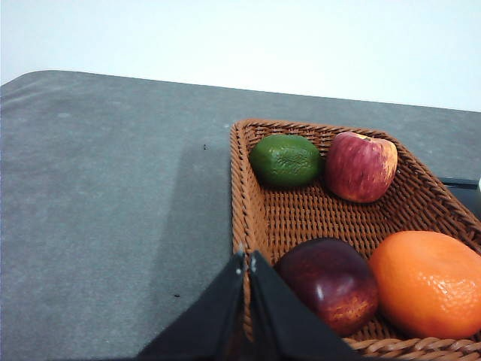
Prompt: Looking at the picture, what's the actual width of the red apple seen at (361, 162)?
(a) 6.8 centimetres
(b) 4.5 centimetres
Response: a

Prompt: camera to the red apple seen at (361, 162) distance pls
(a) 217.6 centimetres
(b) 116.5 centimetres
(c) 62.4 centimetres
(d) 33.4 centimetres
Response: d

Prompt: How far do you reckon the orange seen at (426, 271) is from the red apple seen at (361, 162)?
(a) 71.0 centimetres
(b) 24.3 centimetres
(c) 41.5 centimetres
(d) 14.2 centimetres
Response: d

